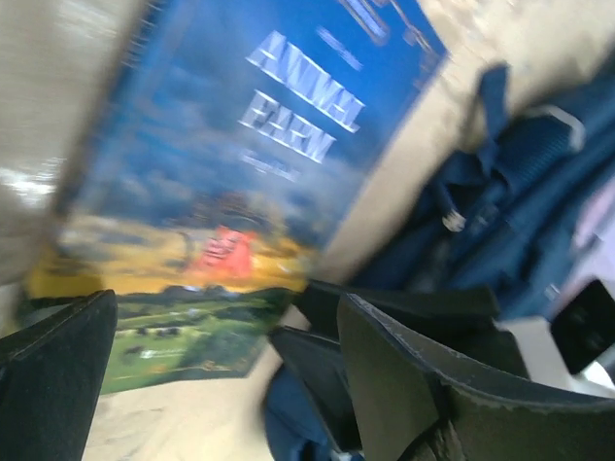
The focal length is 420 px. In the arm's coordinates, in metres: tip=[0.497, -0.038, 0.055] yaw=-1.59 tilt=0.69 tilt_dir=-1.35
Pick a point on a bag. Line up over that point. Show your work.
Bag: at (500, 228)
Going straight down, the gripper lands at: (178, 250)
Gap right in the image ~ 0.257 m
Gap up in the image ~ -0.090 m, after correcting for the viewing angle (in raw pixels, the point is above the landing spot)
Image right, in the arm's axes = (cos(yaw), sin(yaw)) = (cos(-1.59), sin(-1.59)) = (-0.019, -1.000)
Image up, in the arm's axes = (-sin(yaw), cos(yaw)) = (1.000, -0.019)
Move = gap right * image right + gap up * image up = 0.257 * (-0.019, -1.000) + (-0.090) * (1.000, -0.019) = (-0.095, -0.255) m
Goal = tip + move = (0.497, -0.038) + (-0.095, -0.255) = (0.402, -0.293) m
Length of the move = sqrt((-0.095)**2 + (-0.255)**2) = 0.272 m
Lined up to begin with (within 0.02 m)? 0.272 >= 0.02, so no
